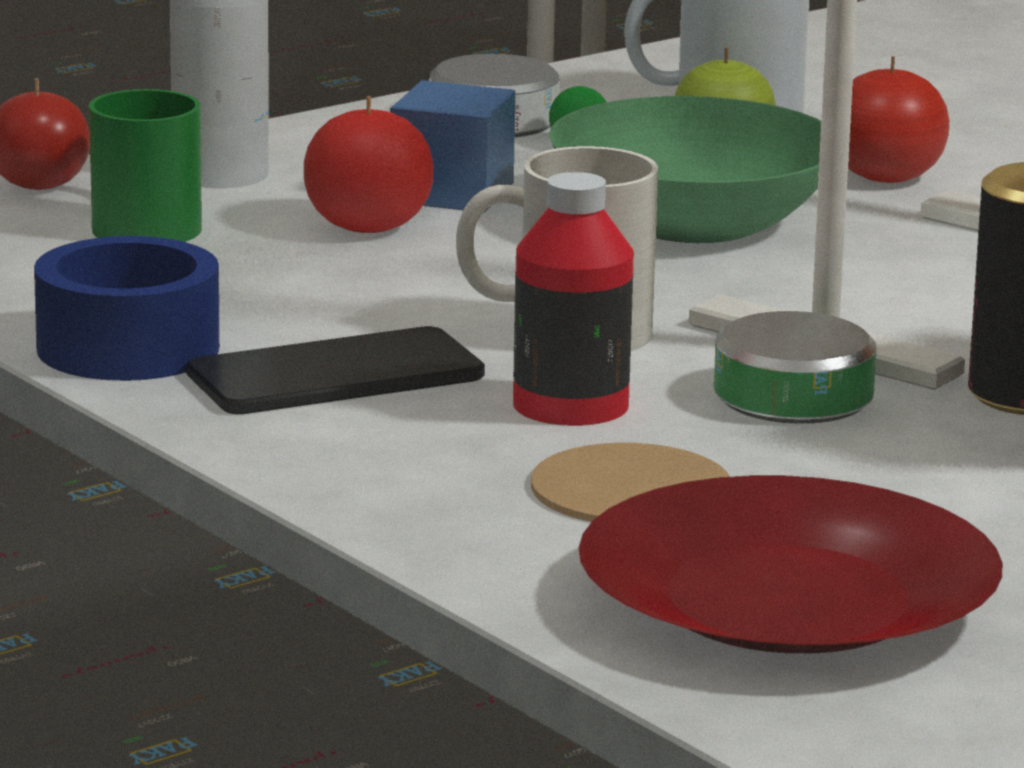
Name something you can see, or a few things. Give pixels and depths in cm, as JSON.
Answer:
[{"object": "can", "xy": [794, 367], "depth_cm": 191.9}, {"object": "mug", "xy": [146, 164], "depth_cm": 216.1}]

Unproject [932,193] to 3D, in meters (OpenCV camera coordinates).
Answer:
(0.262, -0.119, 2.304)

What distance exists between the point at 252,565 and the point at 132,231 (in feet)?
4.07

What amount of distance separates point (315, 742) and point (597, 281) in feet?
4.02

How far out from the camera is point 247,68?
7.437ft

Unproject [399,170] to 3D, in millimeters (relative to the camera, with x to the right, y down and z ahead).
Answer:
(-66, -125, 2175)

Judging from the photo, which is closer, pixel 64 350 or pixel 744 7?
pixel 64 350

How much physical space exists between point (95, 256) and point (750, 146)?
0.46 metres

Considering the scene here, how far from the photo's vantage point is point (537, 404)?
75.81 inches

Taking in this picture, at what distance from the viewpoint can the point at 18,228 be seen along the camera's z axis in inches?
86.92

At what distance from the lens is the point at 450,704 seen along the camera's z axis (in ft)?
10.25

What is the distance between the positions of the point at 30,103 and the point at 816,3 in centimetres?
314.6

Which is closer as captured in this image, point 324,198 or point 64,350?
point 64,350

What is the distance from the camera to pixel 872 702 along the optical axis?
1.62 m

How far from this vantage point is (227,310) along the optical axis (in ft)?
6.82

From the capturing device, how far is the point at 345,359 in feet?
6.52

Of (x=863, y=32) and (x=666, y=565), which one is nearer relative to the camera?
(x=666, y=565)

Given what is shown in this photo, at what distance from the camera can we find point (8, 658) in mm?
3194
